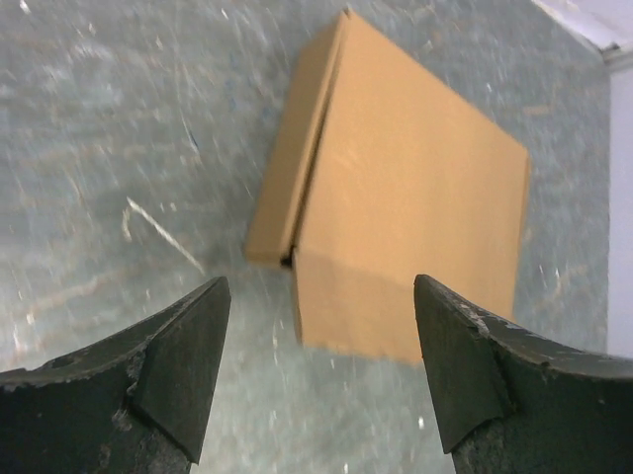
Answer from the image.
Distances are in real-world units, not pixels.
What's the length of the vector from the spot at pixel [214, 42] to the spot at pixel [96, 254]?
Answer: about 171 mm
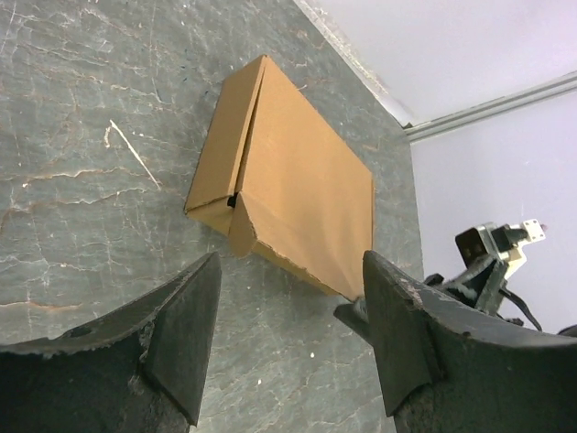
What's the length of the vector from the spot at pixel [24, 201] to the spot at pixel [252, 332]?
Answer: about 234 mm
